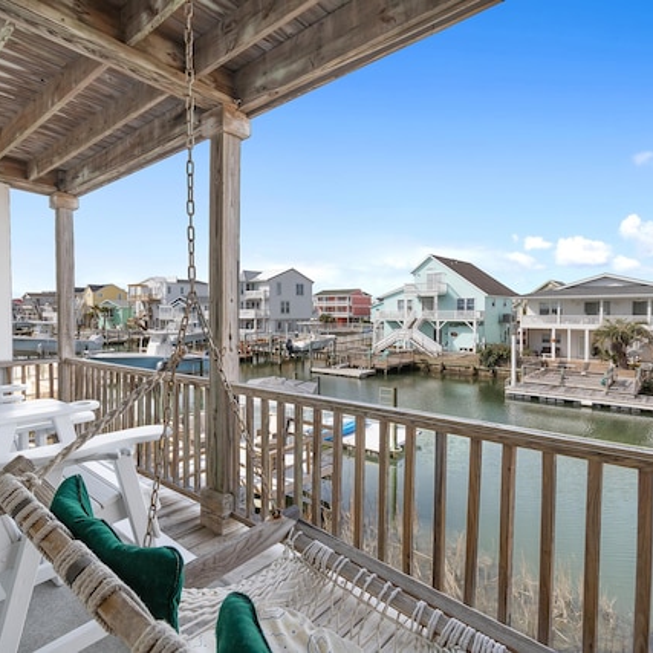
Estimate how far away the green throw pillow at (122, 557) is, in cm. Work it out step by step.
Opposite edges: (62, 481), (180, 600)
Real size ≈ 25.6 cm
Size in the image = √((180 − 62)² + (600 − 481)²) = 168 px
Focal length ≈ 420 px
Distance from the camera = focal length × real size / size in the image = 420 × 25.6 / 168 = 64.0 cm
